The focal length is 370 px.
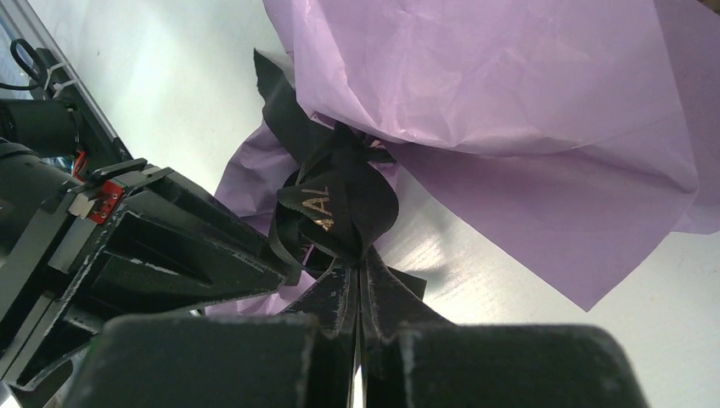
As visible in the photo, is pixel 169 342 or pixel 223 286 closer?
pixel 169 342

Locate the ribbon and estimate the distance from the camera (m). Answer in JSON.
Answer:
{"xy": [335, 205], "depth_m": 0.137}

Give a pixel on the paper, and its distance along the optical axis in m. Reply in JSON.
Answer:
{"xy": [509, 85], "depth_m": 0.097}

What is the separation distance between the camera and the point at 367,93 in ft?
0.406

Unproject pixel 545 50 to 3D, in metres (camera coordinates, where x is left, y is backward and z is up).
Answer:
(-0.045, -0.091, 0.038)

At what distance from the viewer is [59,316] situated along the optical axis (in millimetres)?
152

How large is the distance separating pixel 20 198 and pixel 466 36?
18.8cm

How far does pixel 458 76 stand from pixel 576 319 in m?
0.167

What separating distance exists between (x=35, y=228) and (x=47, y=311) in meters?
0.036

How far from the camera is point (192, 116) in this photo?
12.91 inches

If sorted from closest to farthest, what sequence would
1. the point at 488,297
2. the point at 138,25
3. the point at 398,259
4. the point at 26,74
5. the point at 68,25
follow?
1. the point at 488,297
2. the point at 398,259
3. the point at 138,25
4. the point at 68,25
5. the point at 26,74

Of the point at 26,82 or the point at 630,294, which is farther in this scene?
the point at 26,82

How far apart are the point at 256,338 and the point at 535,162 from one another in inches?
4.09

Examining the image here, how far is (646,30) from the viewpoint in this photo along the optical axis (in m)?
0.078

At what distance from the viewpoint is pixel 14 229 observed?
0.151m

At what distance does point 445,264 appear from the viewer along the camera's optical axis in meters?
0.235

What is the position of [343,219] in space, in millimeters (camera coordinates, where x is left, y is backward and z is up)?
(7, -132, -6)

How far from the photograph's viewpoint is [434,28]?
0.109 metres

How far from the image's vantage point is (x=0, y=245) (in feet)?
0.491
